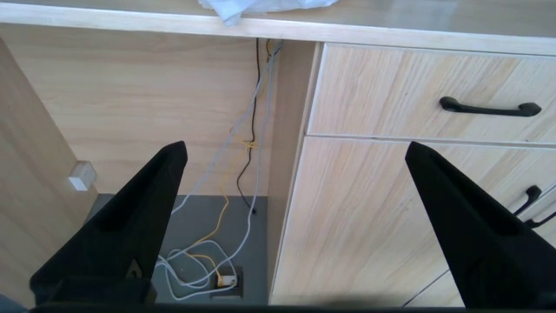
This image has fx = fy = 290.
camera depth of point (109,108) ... 0.91 m.
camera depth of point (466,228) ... 0.09 m.
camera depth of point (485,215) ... 0.09 m.
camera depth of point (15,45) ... 0.77 m.
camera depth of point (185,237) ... 1.12 m.
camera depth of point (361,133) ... 0.38 m.
